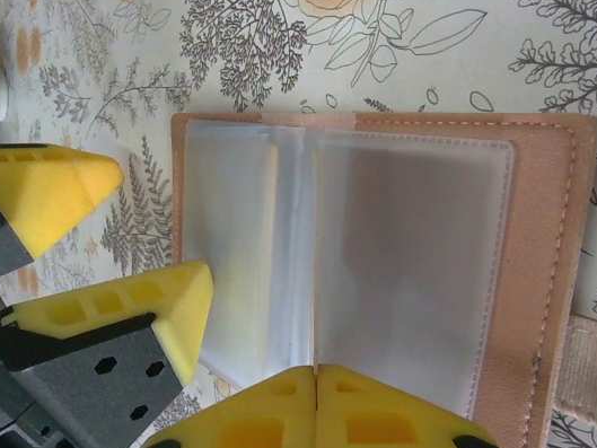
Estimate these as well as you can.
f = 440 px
[request] How much distance lies between the spot at (70,427) and the spot at (60,46), point to point? Measure in centimetres.
[reply] About 27.7 cm
[request] is the spot at (564,89) nearer to camera compared to the spot at (60,46)
Yes or no?
[reply] Yes
[request] How far is the spot at (70,427) from me, looking through this camera? Measure in centimetres.
[reply] About 12.8 cm
[request] How far is the spot at (556,116) from where the picture was taken? Measure in centimetres.
[reply] About 9.0 cm
[request] Kindly provide the distance between the spot at (584,395) and the spot at (564,89). Measure in centimetres.
[reply] About 6.5 cm
[request] Next: the spot at (186,234) or the spot at (584,395), which is closer to the camera?
[reply] The spot at (584,395)
[request] Say whether the spot at (292,231) is located less than 20 cm from the camera that shot this. Yes or no?
[reply] Yes
